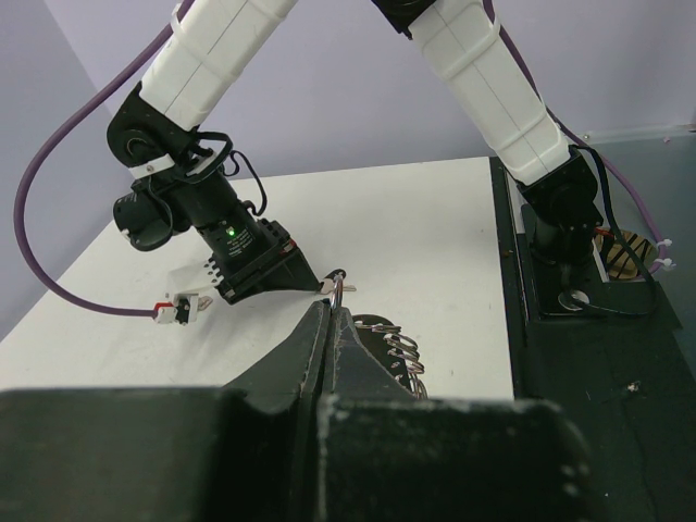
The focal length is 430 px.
### Distance from camera: which is greater, the surface at [482, 215] or the surface at [455, 369]?
the surface at [482, 215]

### Does the surface at [554, 342] lie beyond 200 millimeters of the camera? Answer yes or no.
yes

### Is the surface at [369, 241] nearer than 1000 millimeters to the camera or not? Answer yes or no.
yes

### Seen from the camera, which is farther off, the surface at [535, 326] or the surface at [23, 365]?
the surface at [23, 365]

### For this image, determine the depth of the surface at [104, 350].
564 millimeters

### How far is the surface at [535, 326] away from the surface at [482, 215]?
203 millimeters

### Report the point-to-point distance between the surface at [369, 241] and the surface at [104, 350].
386 millimeters

